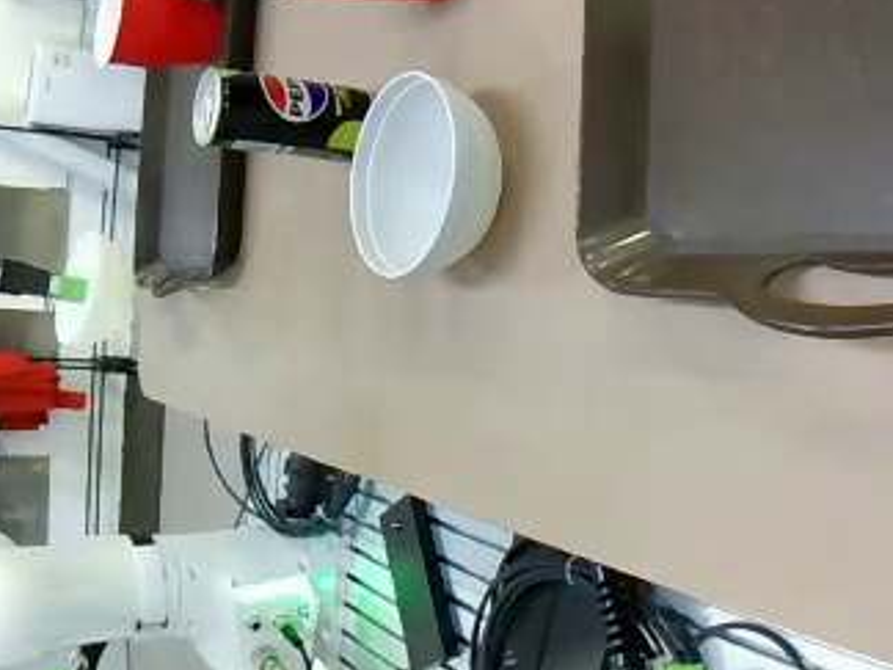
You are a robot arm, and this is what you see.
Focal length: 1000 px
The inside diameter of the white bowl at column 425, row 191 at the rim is 4 in.
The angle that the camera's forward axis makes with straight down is 57 deg.
